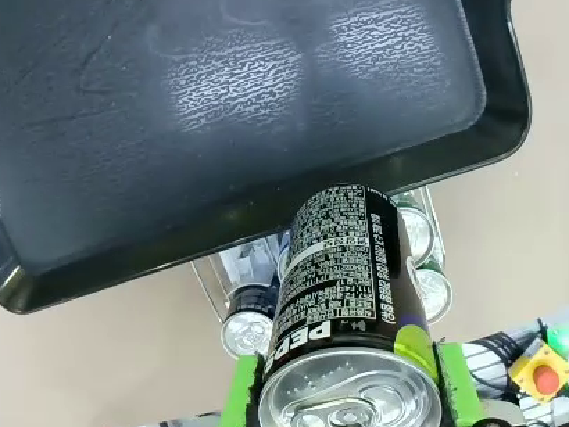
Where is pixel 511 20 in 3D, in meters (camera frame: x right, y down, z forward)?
(0.132, -0.117, 0.262)

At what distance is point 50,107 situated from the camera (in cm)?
32.1

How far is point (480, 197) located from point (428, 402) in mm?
428

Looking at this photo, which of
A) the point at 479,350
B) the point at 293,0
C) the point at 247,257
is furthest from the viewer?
the point at 479,350

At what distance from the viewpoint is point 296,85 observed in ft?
1.020

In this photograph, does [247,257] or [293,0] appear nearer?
[293,0]

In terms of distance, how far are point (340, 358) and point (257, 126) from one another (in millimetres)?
227

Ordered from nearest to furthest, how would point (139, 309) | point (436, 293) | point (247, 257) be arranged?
point (436, 293), point (247, 257), point (139, 309)

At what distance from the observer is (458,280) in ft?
1.741

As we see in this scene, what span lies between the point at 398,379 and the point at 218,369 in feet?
1.644

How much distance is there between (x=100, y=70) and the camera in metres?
0.311

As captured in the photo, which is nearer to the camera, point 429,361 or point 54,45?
point 429,361

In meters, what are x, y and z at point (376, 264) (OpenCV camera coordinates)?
(0.028, 0.015, 0.151)

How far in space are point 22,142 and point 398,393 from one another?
32.2 centimetres

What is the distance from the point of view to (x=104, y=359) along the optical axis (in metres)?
0.590

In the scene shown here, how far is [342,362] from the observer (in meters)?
0.117

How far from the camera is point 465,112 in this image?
31.2 centimetres

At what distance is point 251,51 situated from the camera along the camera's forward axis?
0.998 ft

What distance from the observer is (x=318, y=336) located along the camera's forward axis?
0.123 metres

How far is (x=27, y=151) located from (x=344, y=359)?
308 millimetres

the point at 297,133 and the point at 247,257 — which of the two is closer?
the point at 297,133

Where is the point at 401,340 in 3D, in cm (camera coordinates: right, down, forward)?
(2.9, 3.2, 12.0)

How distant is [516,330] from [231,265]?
463mm
